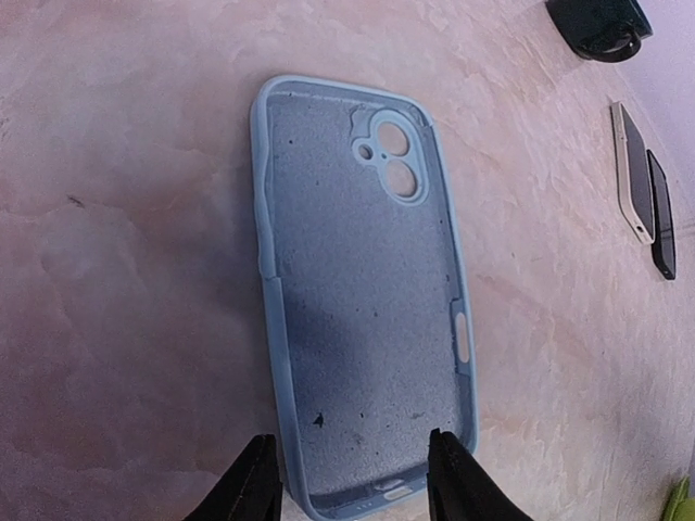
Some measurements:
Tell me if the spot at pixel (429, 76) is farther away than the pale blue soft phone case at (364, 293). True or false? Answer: True.
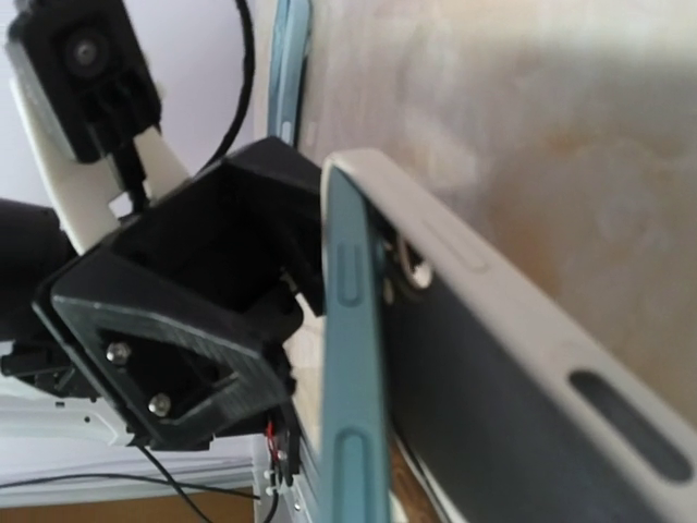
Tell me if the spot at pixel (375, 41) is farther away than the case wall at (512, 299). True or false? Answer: True.
